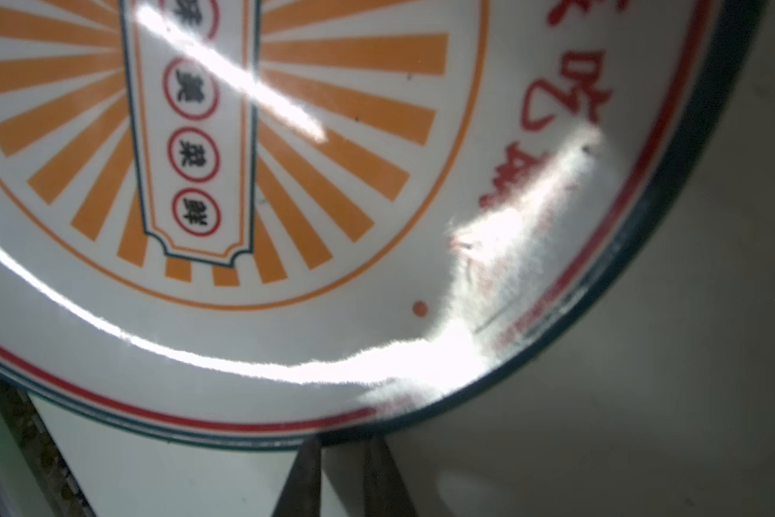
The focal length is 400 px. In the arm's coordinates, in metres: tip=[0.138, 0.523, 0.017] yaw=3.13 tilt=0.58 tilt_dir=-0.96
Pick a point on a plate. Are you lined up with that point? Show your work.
Plate: pixel (249, 152)
Going straight down, the gripper lands at: (344, 448)
Offset right in the image: about -0.013 m
Offset up in the image: about 0.066 m
Image right, in the arm's axes = (cos(yaw), sin(yaw)) = (cos(3.13), sin(3.13)) = (-1.000, 0.012)
Image up, in the arm's axes = (-sin(yaw), cos(yaw)) = (-0.012, -1.000)
Move = offset right * image right + offset up * image up = -0.013 * (-1.000, 0.012) + 0.066 * (-0.012, -1.000) = (0.012, -0.066) m
New position = tip + move = (0.138, 0.523) + (0.012, -0.066) = (0.150, 0.457) m
Length of the move = sqrt(0.012^2 + (-0.066)^2) = 0.067 m
Lined up (within 0.02 m)? 0.067 >= 0.02, so no
